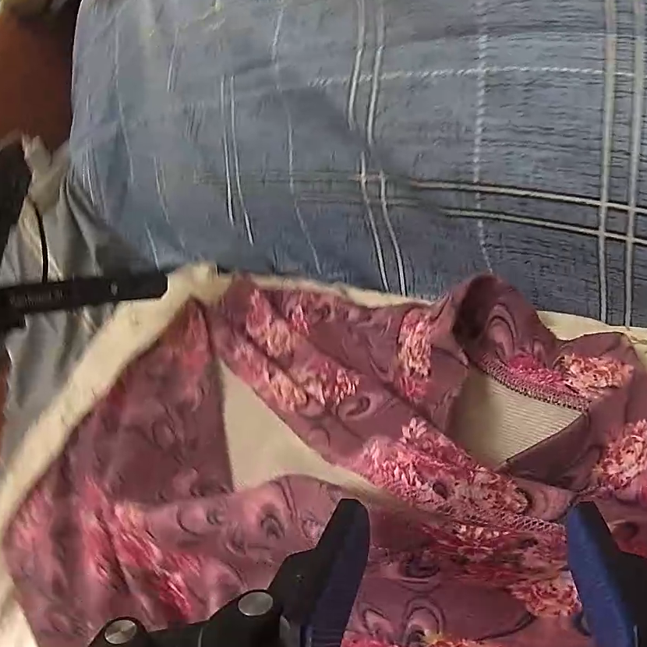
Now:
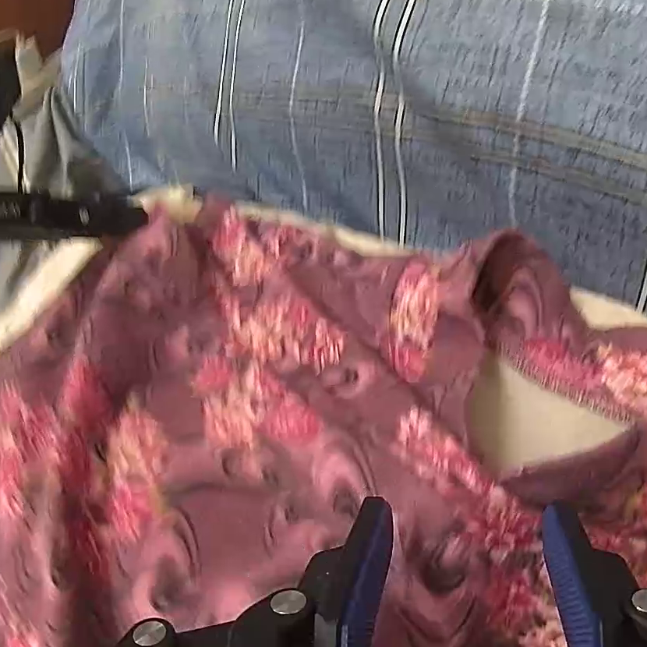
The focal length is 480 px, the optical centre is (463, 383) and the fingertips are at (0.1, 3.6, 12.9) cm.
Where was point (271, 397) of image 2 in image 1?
[301, 434]
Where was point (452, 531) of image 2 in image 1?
[449, 513]
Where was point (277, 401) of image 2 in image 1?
[305, 437]
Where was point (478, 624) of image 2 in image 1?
[473, 577]
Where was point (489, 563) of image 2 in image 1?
[481, 533]
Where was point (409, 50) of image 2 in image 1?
[381, 130]
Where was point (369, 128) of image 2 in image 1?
[360, 200]
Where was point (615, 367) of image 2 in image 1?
[578, 370]
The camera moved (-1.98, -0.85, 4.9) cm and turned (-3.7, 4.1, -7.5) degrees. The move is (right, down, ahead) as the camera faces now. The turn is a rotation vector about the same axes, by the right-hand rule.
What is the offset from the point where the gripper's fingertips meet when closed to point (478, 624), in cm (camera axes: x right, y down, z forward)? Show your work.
In image 1: (473, 577)
Lens distortion: too large to triangulate
Estimated depth ≈ 11.9 cm
Right of the camera ≈ 0.4 cm
Down from the camera ≈ 6.6 cm
Offset = (right, down, depth) - fingertips = (0.4, 6.6, 11.9) - (0.1, 3.6, 12.9) = (0.3, 3.0, -1.0) cm
Would closing now pinch that exact spot? no
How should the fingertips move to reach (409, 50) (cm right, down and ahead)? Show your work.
In image 1: (381, 130)
Lens distortion: too large to triangulate
Estimated depth ≈ 20.2 cm
Right of the camera ≈ -2.8 cm
Down from the camera ≈ -17.1 cm
Offset = (right, down, depth) - fingertips = (-2.8, -17.1, 20.2) - (0.1, 3.6, 12.9) = (-2.9, -20.7, 7.3) cm
Would closing now pinch that exact spot? no
